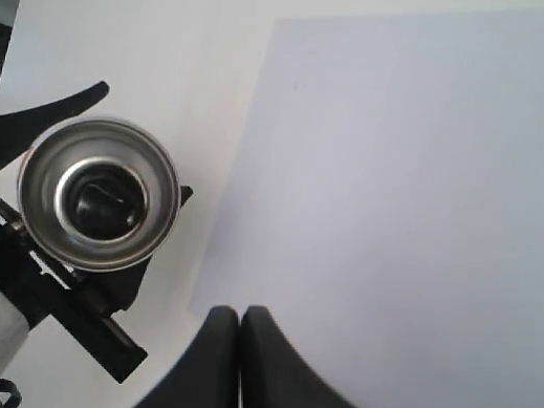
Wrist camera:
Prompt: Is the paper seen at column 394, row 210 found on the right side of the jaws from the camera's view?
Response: yep

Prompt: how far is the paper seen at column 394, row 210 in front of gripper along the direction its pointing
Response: 13.1 centimetres

